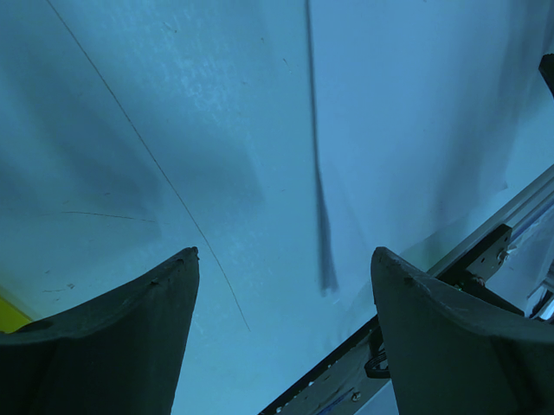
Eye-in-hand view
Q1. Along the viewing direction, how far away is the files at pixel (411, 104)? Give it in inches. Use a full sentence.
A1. The depth of the files at pixel (411, 104) is 8.4 in.

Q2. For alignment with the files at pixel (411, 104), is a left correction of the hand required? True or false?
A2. False

